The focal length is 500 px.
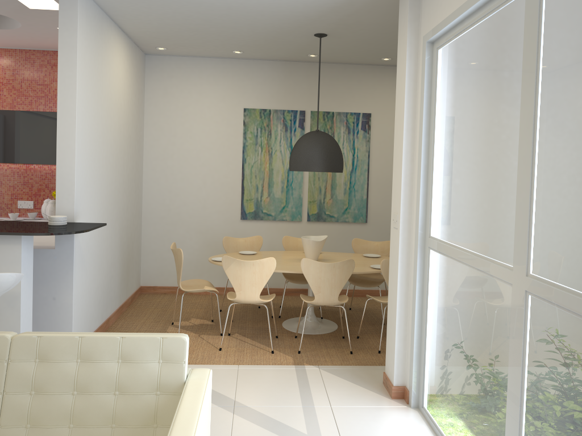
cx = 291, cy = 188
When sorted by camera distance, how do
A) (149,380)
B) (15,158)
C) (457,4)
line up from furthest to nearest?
(15,158), (457,4), (149,380)

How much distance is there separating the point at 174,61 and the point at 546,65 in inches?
211

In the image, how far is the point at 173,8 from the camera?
4734 mm

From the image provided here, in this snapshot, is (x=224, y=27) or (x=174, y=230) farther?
(x=174, y=230)

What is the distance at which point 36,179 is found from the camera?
663cm

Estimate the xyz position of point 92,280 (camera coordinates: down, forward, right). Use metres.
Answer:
(0.87, 4.76, -1.88)

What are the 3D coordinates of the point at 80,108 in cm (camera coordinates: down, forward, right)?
(-69, 432, -180)

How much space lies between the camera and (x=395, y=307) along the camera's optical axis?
150 inches

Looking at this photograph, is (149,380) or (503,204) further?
(503,204)

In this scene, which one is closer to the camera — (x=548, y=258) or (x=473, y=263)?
(x=548, y=258)

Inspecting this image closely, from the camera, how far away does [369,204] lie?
273 inches

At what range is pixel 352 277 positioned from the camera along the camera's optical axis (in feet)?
19.8

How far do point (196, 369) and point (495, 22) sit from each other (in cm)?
233

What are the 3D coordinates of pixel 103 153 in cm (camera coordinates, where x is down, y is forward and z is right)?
(-35, 499, -186)

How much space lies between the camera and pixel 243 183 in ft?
22.2

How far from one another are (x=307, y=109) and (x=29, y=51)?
371 centimetres

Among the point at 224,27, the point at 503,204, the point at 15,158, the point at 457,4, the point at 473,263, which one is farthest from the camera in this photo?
the point at 15,158

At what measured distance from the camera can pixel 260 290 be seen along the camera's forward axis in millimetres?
4706

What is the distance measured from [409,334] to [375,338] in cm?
153

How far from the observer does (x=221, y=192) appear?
6.79 m

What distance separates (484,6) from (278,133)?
13.8 feet

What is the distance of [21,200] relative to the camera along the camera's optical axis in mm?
6623

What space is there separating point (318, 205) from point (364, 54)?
2.07 metres
